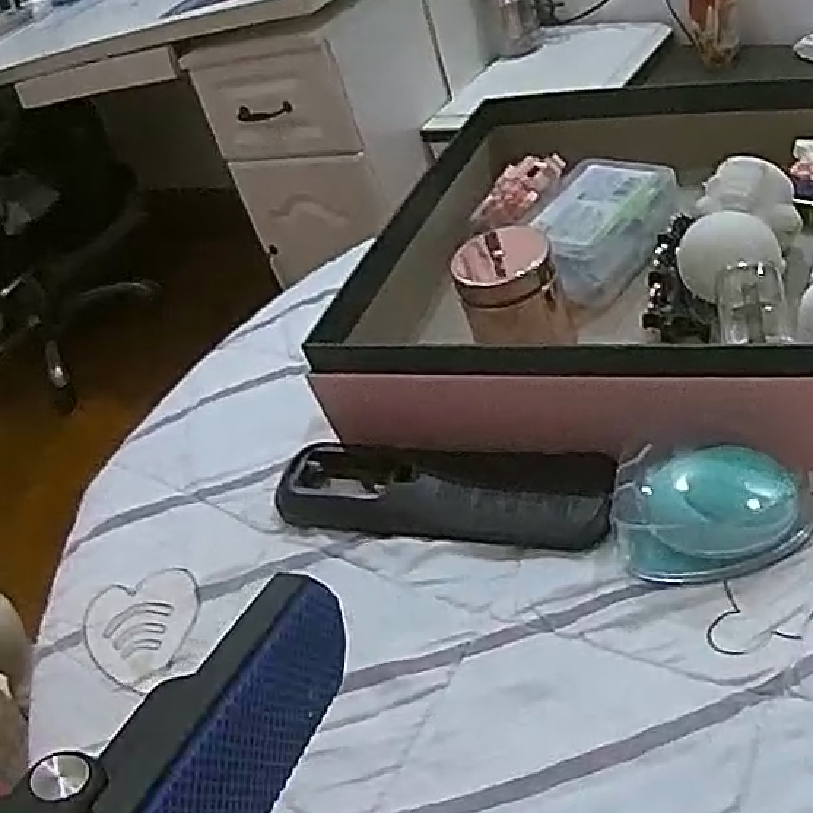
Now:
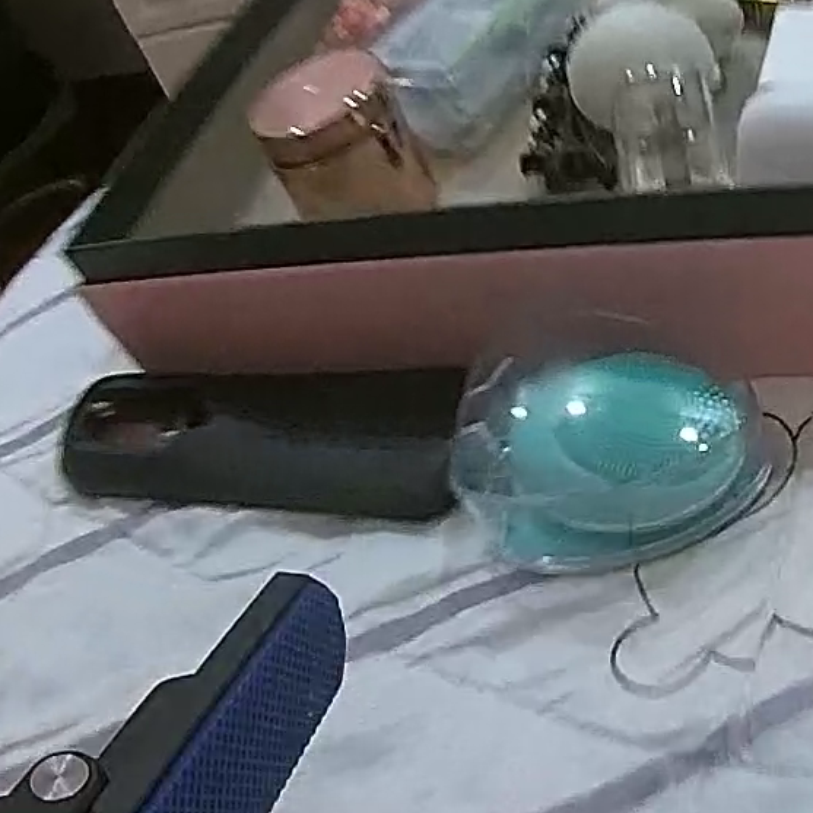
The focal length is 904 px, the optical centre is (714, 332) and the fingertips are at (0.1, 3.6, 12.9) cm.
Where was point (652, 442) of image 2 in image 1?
[745, 501]
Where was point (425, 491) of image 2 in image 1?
[582, 531]
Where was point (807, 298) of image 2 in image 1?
out of view
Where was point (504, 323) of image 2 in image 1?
[639, 424]
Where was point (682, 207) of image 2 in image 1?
[761, 356]
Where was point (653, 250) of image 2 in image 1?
[740, 382]
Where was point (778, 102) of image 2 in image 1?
out of view
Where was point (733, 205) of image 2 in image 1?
[795, 355]
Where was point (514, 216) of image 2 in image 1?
[644, 355]
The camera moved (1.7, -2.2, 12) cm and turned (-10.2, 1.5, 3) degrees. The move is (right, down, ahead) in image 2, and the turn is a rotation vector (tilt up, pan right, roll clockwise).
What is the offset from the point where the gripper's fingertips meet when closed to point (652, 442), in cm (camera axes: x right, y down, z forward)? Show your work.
In image 1: (745, 501)
Lens distortion: small
Corrected for the turn = (745, 501) rotated by (10.2, -1.5, -3) degrees = (725, 337)
Parallax in y = 337 − 442 = -105 px
Pixels from centre = 337 − 332 = 5 px
Depth = (focal length × move down − pixels from centre × move ahead) / parallax = (904 × (-2.2) − 5 × 12) / (-105) = (-1988.8 − 60) / (-105) = -2048.8 / (-105) = 19.5 cm
Right of the camera = (x − centre x) × depth / focal length = (652 − 714) × 19.5 / 904 = -1.3 cm
Down from the camera = (y − centre y) × depth / focal length = (442 − 332) × 19.5 / 904 = 2.4 cm
Offset = (right, down, depth) − fingertips = (-1.3, 2.4, 19.5) − (0.1, 3.6, 12.9) = (-1.4, -1.2, 6.6) cm
Is that point where the fingertips would close? no
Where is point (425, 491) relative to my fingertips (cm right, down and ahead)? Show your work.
In image 1: (582, 531)
Lens distortion: too large to triangulate
Depth by eye ≈ 21.1 cm
Right of the camera ≈ -7.1 cm
Down from the camera ≈ 3.9 cm
Offset = (right, down, depth) − fingertips = (-7.1, 3.9, 21.1) − (0.1, 3.6, 12.9) = (-7.2, 0.3, 8.2) cm
Is that point where the fingertips would close? no
